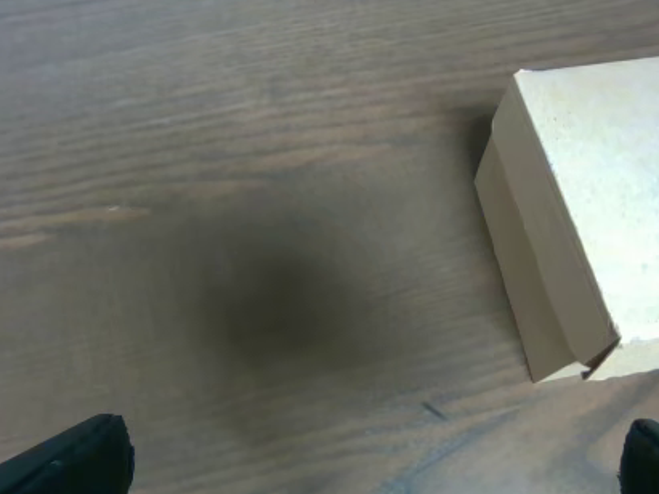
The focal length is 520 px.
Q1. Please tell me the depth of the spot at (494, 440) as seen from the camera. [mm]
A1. Maybe 270 mm.

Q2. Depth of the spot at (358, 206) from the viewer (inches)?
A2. About 13.1 in.

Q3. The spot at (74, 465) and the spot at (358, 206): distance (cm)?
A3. Somewhere around 26.4 cm.

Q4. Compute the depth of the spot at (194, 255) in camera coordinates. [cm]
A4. 32.5 cm or so.

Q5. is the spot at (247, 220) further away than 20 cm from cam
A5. Yes

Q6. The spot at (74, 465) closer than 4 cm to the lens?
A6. No

